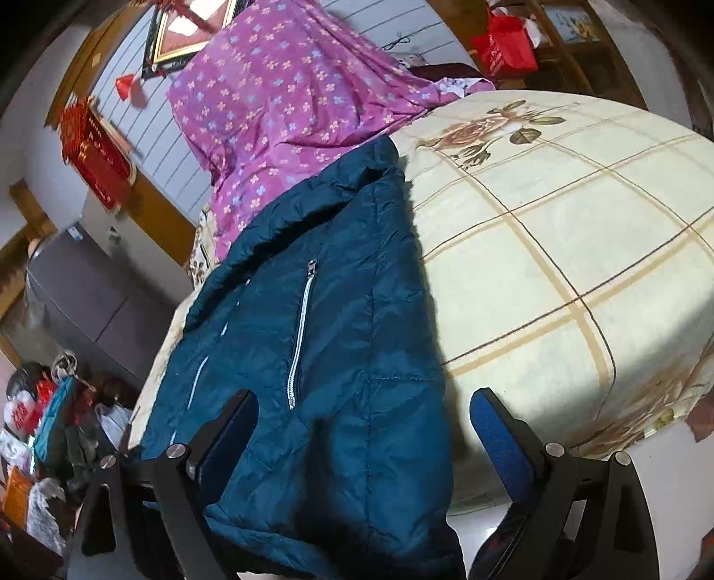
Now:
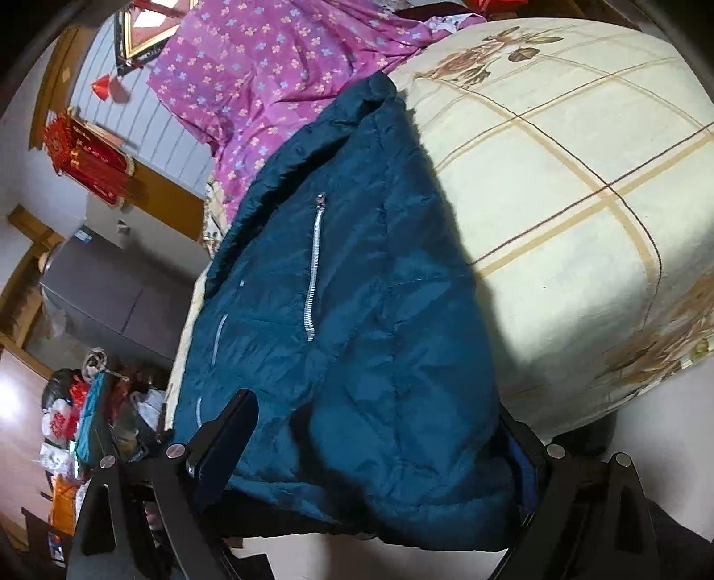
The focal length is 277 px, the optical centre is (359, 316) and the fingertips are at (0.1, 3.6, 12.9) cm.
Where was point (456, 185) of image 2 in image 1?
[441, 280]
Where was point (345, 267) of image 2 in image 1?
[330, 349]
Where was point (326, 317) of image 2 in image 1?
[308, 393]
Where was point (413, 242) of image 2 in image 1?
[396, 340]
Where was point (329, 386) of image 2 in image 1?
[307, 456]
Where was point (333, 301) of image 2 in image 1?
[316, 380]
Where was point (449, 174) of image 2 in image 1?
[436, 267]
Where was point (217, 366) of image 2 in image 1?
[195, 408]
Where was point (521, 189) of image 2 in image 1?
[500, 294]
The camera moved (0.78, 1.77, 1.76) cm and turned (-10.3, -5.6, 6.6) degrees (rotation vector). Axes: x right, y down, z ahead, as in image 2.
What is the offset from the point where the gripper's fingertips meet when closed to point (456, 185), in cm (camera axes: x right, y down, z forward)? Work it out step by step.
Match in image 1: (441, 280)
Lens distortion: too large to triangulate
Estimated depth ≈ 15.0 cm
Right of the camera ≈ 6.0 cm
Down from the camera ≈ -8.2 cm
Offset = (right, down, depth) − fingertips = (6.0, -8.2, 15.0) − (0.1, 3.6, 12.9) = (5.9, -11.8, 2.1) cm
Would closing now pinch that exact spot? no
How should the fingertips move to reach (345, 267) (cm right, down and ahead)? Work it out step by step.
Match in image 1: (330, 349)
Lens distortion: small
Without the rotation = (330, 349) rotated by (10.3, 5.6, -6.6) degrees = (358, 301)
Disparity in y = 301 − 267 = 34 px
Pixels from centre = 301 − 316 = -15 px
Depth = (focal length × move down − pixels from centre × move ahead) ÷ disparity = (277 × 1.77 − (-15) × 1.76) ÷ 34 = (490.29 − (-26.4)) ÷ 34 = 516.69 ÷ 34 = 15.2 cm
Right of the camera = (x − centre x) × depth ÷ focal length = (345 − 359) × 15.2 ÷ 277 = -0.8 cm
Down from the camera = (y − centre y) × depth ÷ focal length = (267 − 316) × 15.2 ÷ 277 = -2.7 cm
Offset = (right, down, depth) − fingertips = (-0.8, -2.7, 15.2) − (0.1, 3.6, 12.9) = (-0.9, -6.3, 2.3) cm
Would closing now pinch that exact spot? no
